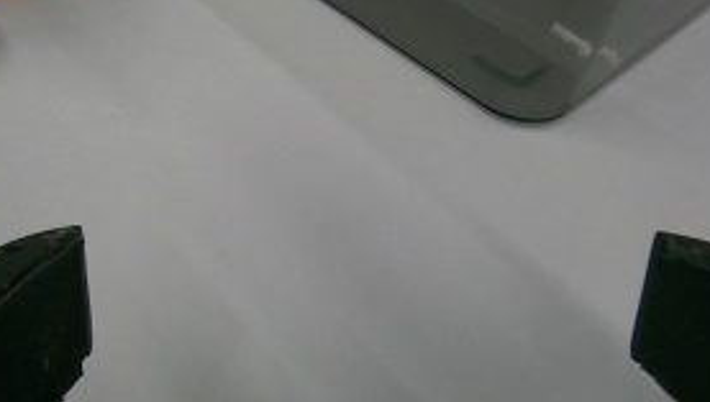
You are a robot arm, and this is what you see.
camera to the point at (665, 55) distance pls
Answer in a sentence. It's 23.1 cm away.
What distance separates the point at (467, 257) from the camera? Tell me briefly. Estimated at 16.6 cm.
Which lies at a shorter distance from the camera: the point at (190, 369) or the point at (244, 90)? Answer in a sentence. It's the point at (190, 369).
Depth estimate for the point at (690, 318), please. Answer in a sentence. The point at (690, 318) sits about 8.0 cm away.
